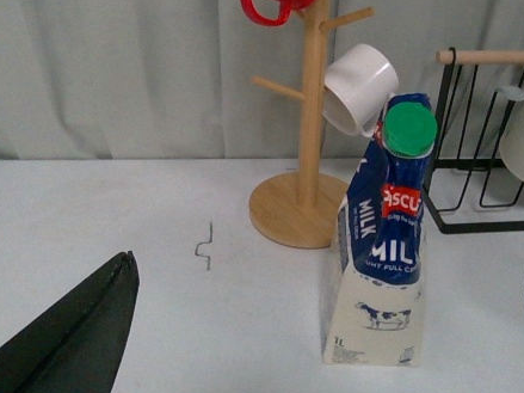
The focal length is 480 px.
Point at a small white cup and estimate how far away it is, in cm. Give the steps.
Location: (361, 80)
Edges: (335, 126), (377, 51)
Size in the image = sqrt((377 - 335)^2 + (126 - 51)^2) = 86 px
Actual size ≈ 8.5 cm
Depth = focal length * actual size / size in the image = 480 * 8.5 / 86 = 47.4 cm
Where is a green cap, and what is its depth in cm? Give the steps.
Location: (408, 131)
Edges: (383, 124), (436, 133)
Size in the image = sqrt((436 - 383)^2 + (133 - 124)^2) = 54 px
Actual size ≈ 3.0 cm
Depth = focal length * actual size / size in the image = 480 * 3.0 / 54 = 26.7 cm
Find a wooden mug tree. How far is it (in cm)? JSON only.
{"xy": [293, 206], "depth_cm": 51.6}
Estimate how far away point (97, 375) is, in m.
0.08
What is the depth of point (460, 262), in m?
0.47
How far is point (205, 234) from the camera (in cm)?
49.6
